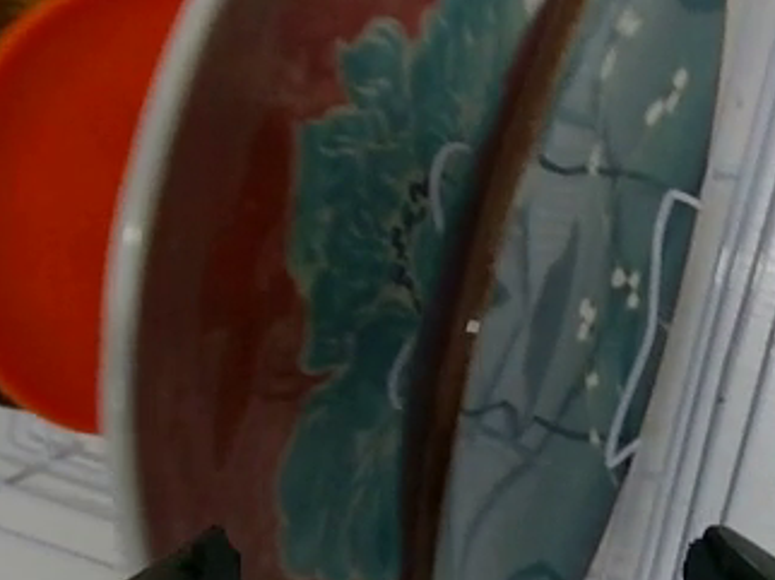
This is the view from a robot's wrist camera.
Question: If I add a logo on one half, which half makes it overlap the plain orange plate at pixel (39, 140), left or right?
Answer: Left

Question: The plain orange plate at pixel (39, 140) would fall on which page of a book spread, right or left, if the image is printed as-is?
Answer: Left

